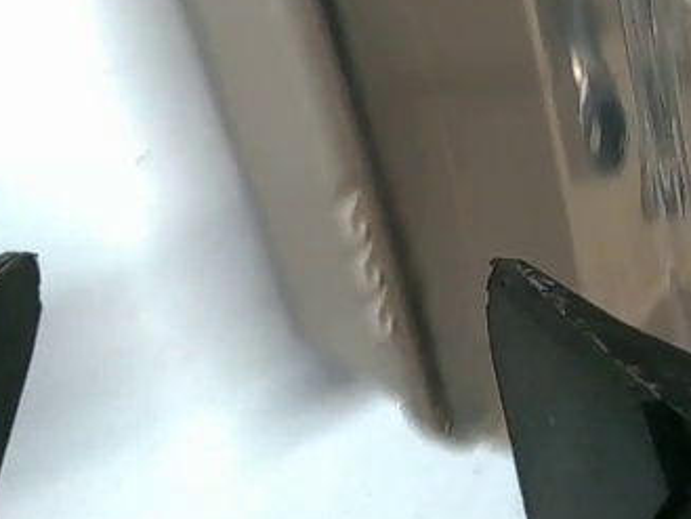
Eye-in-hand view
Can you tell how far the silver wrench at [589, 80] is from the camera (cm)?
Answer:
about 21.9 cm
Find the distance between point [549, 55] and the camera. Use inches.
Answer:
about 8.3 in
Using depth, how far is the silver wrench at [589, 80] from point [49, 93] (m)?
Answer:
about 0.219 m
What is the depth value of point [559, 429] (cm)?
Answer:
about 11.4 cm
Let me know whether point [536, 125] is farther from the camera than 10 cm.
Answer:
yes
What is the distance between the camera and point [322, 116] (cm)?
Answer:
about 25.5 cm
